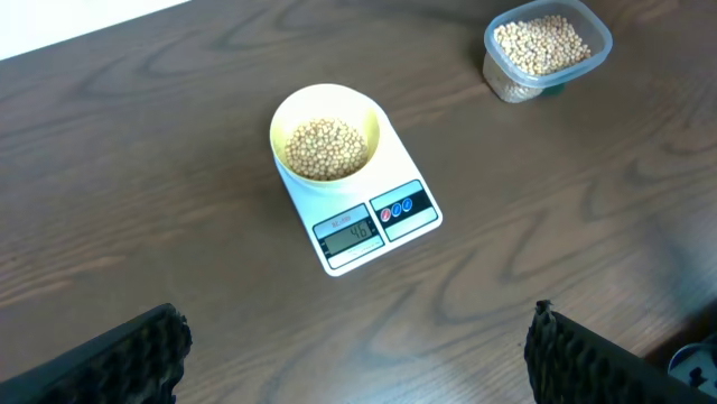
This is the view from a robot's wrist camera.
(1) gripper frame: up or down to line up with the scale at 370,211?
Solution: down
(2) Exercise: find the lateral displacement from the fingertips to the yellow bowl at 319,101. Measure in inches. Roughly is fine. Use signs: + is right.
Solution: -2
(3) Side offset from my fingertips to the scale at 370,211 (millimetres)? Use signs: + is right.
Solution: +11
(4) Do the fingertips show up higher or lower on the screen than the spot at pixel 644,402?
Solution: higher
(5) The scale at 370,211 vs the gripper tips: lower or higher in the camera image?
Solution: higher
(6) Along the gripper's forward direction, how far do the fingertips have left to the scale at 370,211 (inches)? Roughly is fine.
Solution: 12
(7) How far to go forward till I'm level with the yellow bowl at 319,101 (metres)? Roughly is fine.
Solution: 0.35
